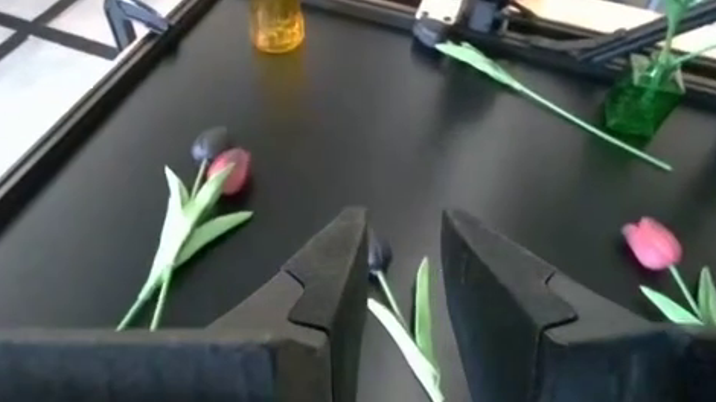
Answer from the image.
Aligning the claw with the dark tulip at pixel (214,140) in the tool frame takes 15.8 centimeters left and 10.3 centimeters down.
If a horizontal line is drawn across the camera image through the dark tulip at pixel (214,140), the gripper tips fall below it.
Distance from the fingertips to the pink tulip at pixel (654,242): 41.7 centimeters.
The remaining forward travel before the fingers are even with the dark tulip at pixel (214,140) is 35.7 centimeters.
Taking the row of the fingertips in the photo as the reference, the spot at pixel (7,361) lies below it.
